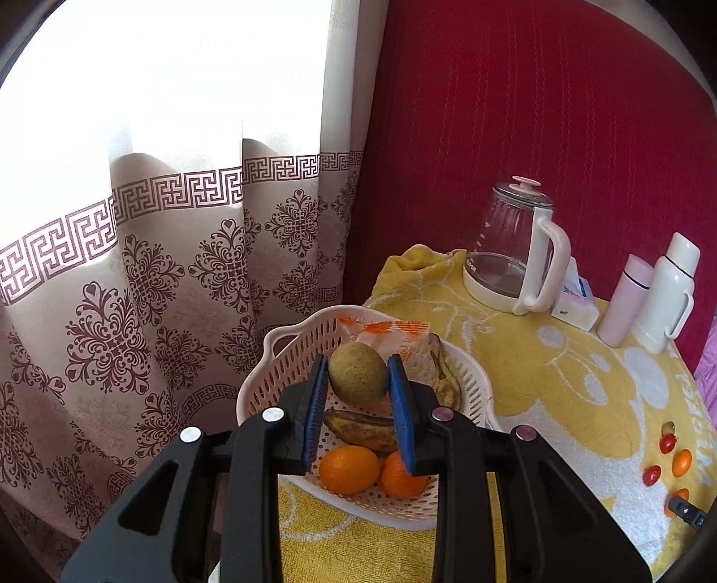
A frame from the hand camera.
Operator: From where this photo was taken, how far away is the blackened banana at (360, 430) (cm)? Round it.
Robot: Around 20 centimetres
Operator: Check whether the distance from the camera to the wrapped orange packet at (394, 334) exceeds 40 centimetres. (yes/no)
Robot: No
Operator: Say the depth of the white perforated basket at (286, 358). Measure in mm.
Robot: Around 202 millimetres
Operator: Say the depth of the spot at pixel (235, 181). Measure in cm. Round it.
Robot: Around 32 centimetres
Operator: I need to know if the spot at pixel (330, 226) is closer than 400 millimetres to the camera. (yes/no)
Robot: No
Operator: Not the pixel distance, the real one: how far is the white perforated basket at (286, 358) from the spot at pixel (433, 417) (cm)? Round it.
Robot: Around 15 centimetres
